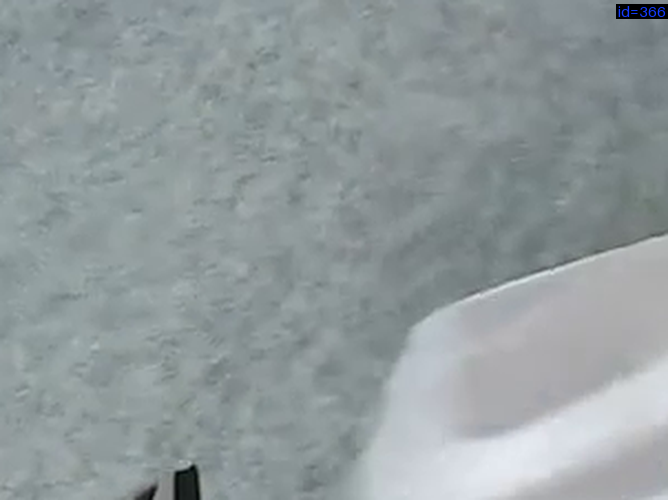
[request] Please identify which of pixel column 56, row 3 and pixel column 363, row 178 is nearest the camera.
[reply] pixel column 363, row 178
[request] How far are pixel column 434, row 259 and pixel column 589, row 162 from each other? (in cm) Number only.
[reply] 5.0
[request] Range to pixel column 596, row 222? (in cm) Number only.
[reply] 28.3
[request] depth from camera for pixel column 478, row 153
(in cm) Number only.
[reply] 30.2
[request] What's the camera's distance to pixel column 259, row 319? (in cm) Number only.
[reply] 29.5
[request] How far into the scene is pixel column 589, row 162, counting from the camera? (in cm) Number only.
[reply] 29.2
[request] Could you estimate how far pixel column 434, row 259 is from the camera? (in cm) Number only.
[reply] 28.9
